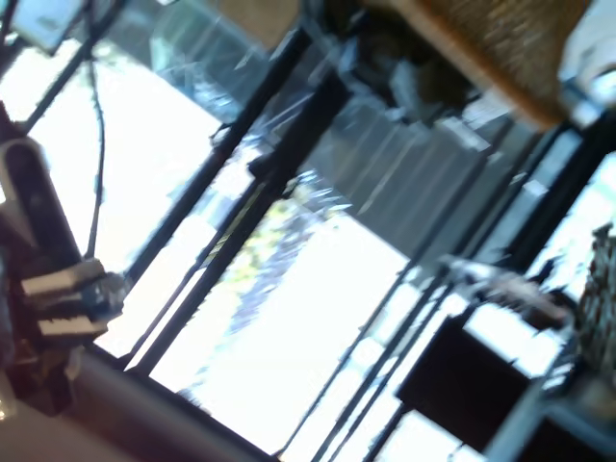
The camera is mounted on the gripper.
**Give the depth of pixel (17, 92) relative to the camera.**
Roughly 95.2 in.

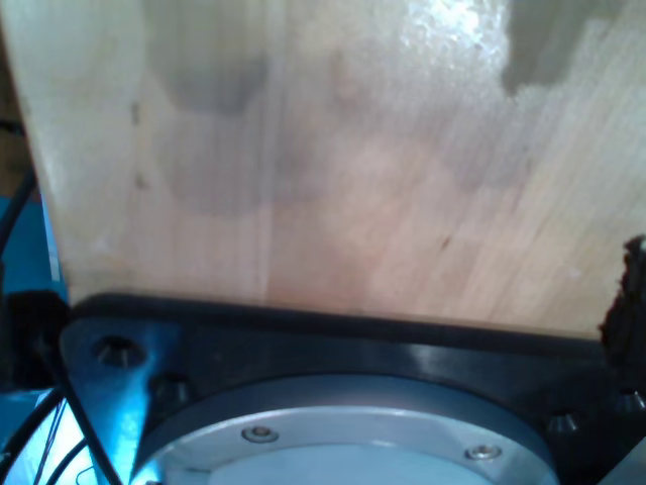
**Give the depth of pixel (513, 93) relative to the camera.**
Roughly 3.8 in.

